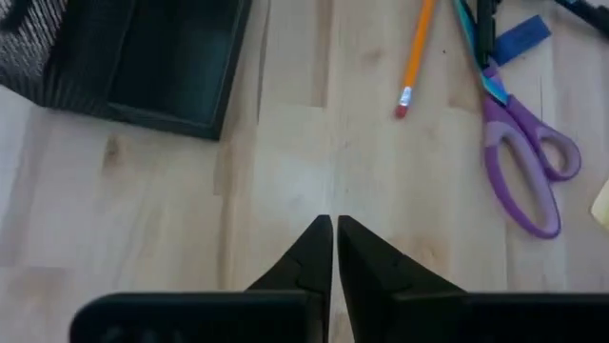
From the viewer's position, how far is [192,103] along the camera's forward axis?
19.3cm

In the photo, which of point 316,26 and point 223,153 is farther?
point 316,26

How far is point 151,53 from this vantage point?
0.192m

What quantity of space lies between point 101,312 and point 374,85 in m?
0.208

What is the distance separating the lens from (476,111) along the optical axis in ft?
0.730

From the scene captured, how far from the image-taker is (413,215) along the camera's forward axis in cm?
20.4

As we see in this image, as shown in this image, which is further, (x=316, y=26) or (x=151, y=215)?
(x=316, y=26)

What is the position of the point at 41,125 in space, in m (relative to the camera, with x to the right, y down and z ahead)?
(-0.156, -0.029, 0.179)

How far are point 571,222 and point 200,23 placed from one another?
0.294 metres

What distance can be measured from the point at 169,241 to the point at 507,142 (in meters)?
0.234

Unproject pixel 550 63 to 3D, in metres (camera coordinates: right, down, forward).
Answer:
(0.191, -0.087, 0.239)

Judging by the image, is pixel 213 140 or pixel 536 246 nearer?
pixel 213 140

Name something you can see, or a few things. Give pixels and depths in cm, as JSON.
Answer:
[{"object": "organizer", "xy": [157, 61], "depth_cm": 19.3}]

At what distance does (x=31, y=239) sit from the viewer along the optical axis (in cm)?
16.9

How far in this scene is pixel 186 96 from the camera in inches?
7.59

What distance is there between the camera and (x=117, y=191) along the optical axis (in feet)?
0.588

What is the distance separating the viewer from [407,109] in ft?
0.705

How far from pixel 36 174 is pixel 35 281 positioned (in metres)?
0.059
